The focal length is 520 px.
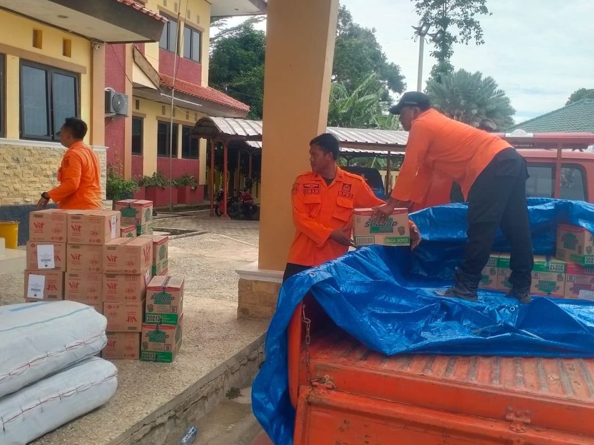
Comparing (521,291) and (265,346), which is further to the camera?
(521,291)

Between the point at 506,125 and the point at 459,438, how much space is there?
29837 millimetres

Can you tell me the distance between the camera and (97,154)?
9.75m

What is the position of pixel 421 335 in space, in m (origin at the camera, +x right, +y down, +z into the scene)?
(0.62, 0.57, 2.60)

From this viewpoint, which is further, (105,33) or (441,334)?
(105,33)

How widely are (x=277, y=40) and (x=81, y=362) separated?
3106 mm

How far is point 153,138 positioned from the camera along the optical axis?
16519 millimetres

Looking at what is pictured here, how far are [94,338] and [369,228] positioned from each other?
1.86 m

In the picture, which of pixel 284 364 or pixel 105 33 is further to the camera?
pixel 105 33

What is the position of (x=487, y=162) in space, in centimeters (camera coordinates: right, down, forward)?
(122, -39, 332)

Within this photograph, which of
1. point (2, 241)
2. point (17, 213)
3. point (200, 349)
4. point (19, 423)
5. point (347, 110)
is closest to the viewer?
point (19, 423)

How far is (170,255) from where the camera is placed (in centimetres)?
871

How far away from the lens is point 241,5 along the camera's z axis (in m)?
18.5

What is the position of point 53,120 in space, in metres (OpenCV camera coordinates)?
(-4.22, -1.76, 8.85)

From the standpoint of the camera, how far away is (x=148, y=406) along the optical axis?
2892 millimetres

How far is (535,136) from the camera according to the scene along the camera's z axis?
4.98 m

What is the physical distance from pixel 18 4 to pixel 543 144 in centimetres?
739

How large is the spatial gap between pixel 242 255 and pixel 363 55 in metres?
23.7

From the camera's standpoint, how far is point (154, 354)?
3520 mm

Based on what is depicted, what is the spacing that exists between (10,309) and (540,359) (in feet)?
8.85

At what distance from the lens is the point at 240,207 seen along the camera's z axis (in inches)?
612

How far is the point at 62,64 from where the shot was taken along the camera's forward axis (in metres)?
8.88

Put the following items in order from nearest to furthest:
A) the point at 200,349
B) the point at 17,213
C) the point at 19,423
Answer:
the point at 19,423, the point at 200,349, the point at 17,213
